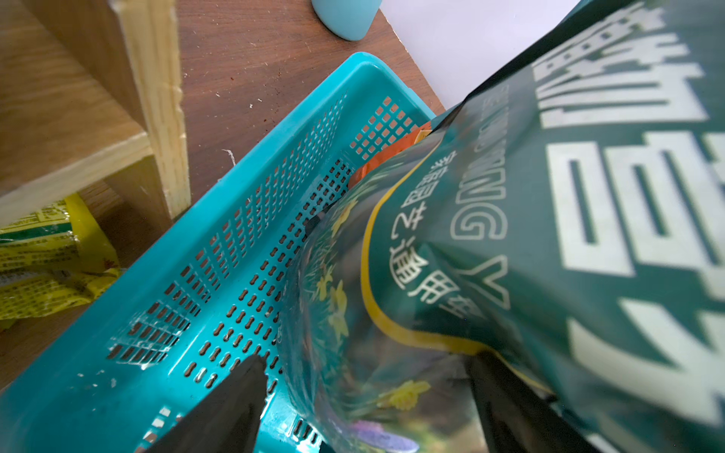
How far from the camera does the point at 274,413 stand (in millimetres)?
209

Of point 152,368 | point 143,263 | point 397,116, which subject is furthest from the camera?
point 397,116

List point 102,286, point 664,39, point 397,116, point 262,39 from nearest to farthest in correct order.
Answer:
1. point 664,39
2. point 102,286
3. point 397,116
4. point 262,39

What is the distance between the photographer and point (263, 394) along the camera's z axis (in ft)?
0.310

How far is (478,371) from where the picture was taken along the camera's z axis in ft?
0.262

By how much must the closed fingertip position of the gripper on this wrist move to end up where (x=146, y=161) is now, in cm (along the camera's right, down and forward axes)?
(-8.3, -7.2, 0.1)

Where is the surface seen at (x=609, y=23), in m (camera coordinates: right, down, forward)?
(0.074, -0.057, 0.077)

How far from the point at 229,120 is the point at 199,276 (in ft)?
0.570

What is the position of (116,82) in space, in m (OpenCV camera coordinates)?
(-0.066, -0.035, 0.067)

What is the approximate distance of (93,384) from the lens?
0.374 feet

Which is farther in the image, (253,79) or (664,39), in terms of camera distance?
(253,79)

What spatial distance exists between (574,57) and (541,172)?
0.144 feet

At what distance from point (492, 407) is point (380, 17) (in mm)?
583

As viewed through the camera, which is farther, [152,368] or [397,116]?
[397,116]

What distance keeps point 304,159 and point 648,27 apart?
0.207m

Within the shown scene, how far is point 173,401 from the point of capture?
6.94 inches

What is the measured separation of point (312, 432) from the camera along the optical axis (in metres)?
0.218

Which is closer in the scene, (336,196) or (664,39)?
(664,39)

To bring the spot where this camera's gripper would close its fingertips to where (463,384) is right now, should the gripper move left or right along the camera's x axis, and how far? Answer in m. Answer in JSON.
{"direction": "right", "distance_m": 0.033}

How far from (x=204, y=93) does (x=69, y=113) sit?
0.233 metres

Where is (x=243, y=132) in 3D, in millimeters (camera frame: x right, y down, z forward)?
(-129, -91, 270)

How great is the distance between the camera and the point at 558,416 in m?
0.063

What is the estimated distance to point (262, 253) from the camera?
239 mm

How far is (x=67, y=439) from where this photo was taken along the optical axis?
107 millimetres

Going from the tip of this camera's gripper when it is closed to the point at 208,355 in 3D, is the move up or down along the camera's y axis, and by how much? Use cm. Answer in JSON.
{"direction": "down", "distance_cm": 4.6}

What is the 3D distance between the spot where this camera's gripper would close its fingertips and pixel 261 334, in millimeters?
159

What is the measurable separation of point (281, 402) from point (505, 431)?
196mm
